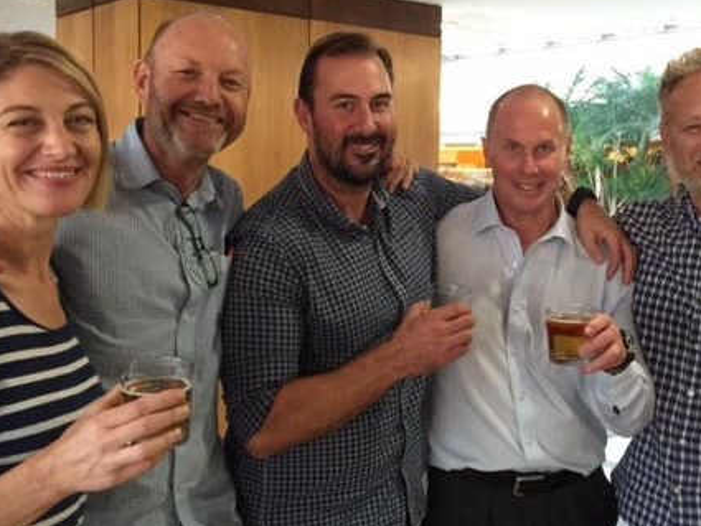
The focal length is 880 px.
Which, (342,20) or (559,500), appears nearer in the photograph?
(559,500)

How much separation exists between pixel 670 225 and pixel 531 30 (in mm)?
4735

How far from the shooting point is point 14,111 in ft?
4.76

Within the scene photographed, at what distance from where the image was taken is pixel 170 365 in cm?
135

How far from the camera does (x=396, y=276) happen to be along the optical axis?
209cm

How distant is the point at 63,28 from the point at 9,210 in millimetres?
3841

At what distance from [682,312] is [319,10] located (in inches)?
136

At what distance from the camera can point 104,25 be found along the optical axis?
4.61 m

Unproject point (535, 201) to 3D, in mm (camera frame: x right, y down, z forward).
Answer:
(453, -149, 2157)

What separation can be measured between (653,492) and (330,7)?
144 inches

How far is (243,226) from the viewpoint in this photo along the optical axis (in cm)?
203

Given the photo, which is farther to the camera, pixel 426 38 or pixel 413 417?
pixel 426 38

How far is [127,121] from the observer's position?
456 cm

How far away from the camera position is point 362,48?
2211 mm

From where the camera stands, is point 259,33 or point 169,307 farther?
point 259,33

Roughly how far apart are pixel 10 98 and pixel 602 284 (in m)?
1.42

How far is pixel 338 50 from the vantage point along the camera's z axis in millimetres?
2199

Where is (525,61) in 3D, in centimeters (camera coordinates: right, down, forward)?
(155, -178, 783)

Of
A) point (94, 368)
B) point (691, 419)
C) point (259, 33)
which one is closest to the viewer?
point (94, 368)

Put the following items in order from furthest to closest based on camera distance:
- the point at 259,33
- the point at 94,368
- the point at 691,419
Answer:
the point at 259,33
the point at 691,419
the point at 94,368

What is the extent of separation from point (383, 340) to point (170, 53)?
826mm

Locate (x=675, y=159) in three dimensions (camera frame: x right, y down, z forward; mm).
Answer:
(796, -254, 2157)

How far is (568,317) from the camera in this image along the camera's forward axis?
1862 mm
